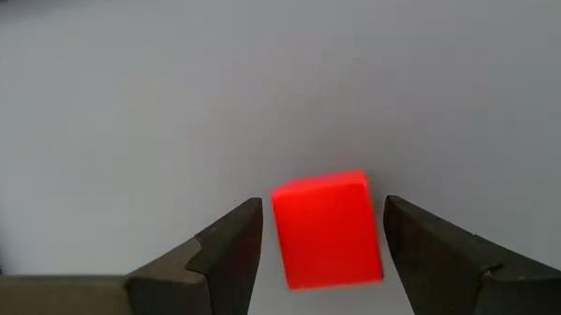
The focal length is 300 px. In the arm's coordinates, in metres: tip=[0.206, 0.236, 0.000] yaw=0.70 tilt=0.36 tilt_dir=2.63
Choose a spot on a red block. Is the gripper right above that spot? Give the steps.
Red block: pixel (326, 229)
Spot straight below the gripper: (322, 213)
Offset right in the image ≈ 0.002 m
Offset up in the image ≈ -0.001 m
Image right, in the arm's axes = (cos(yaw), sin(yaw)) = (cos(0.70), sin(0.70)) = (0.765, 0.644)
Image up, in the arm's axes = (-sin(yaw), cos(yaw)) = (-0.644, 0.765)
Move = offset right · image right + offset up · image up = 0.002 · (0.765, 0.644) + (-0.001) · (-0.644, 0.765) = (0.002, 0.001) m
New position = tip + move = (0.206, 0.236) + (0.002, 0.001) = (0.208, 0.237) m
Length of the move = √(0.002² + 0.001²) = 0.002 m
Lined up (within 0.02 m)? 0.002 < 0.02, so yes
